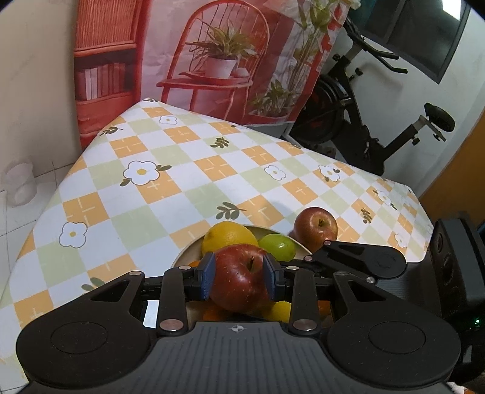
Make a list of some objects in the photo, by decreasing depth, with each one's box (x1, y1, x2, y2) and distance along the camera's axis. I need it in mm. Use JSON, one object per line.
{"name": "black exercise bike", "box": [290, 18, 455, 175], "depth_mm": 1260}
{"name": "green lime", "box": [258, 234, 296, 262], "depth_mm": 247}
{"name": "round plate", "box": [172, 225, 311, 267], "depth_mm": 235}
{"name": "yellow lemon", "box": [202, 221, 258, 254], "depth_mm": 221}

